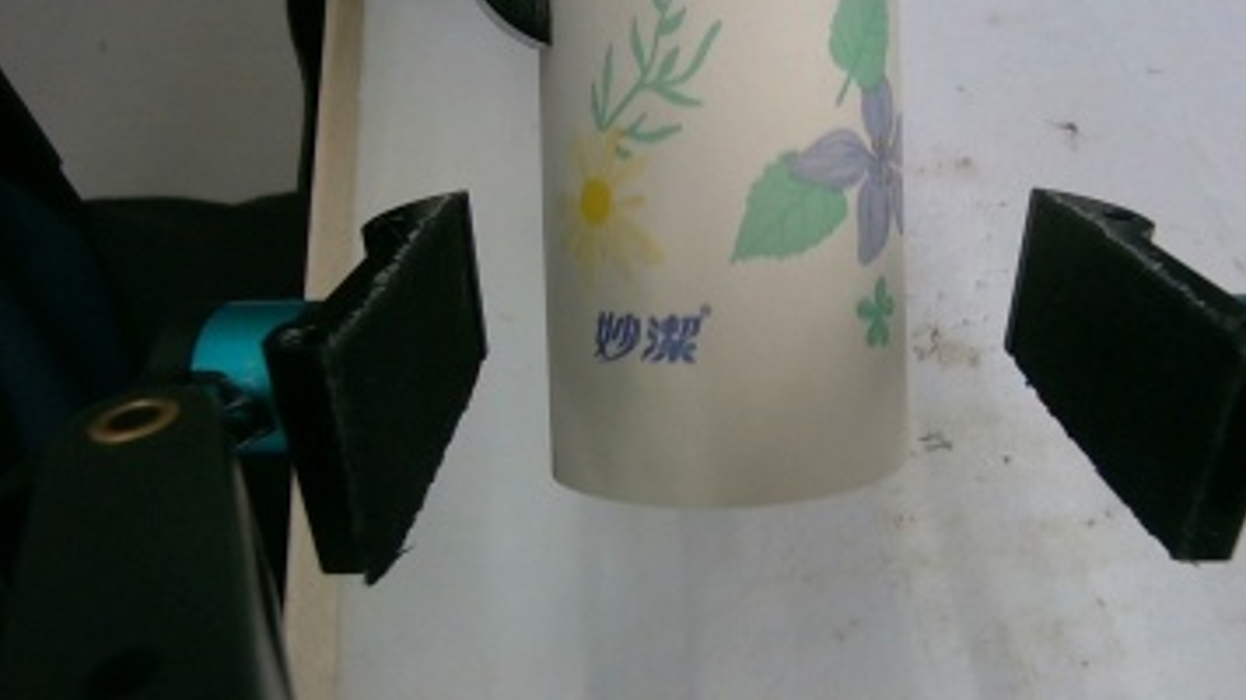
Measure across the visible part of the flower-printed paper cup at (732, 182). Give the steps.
Actual span ≈ 4.7 cm
Opposite edges: (544, 182), (901, 182)
Span in the image = 901 - 544 = 357 px
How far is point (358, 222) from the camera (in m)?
0.238
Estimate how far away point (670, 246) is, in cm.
9.1
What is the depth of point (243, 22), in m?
1.077
